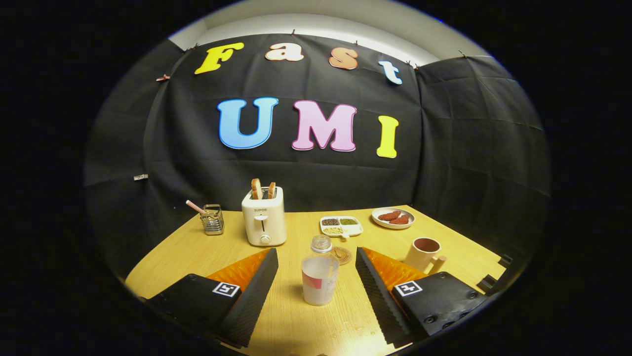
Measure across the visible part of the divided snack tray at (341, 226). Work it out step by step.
Actual size ~ 16.3 cm
Opposite edges: (320, 227), (362, 227)
Size in the image = 362 - 320 = 42 px
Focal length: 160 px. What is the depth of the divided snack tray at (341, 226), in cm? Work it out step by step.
Depth = focal length * actual size / size in the image = 160 * 16.3 / 42 = 62.1 cm
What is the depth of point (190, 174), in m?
0.635
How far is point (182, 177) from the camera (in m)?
0.622
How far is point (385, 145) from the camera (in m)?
0.927
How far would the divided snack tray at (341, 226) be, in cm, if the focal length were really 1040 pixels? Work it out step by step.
Depth = focal length * actual size / size in the image = 1040 * 16.3 / 42 = 403.6 cm
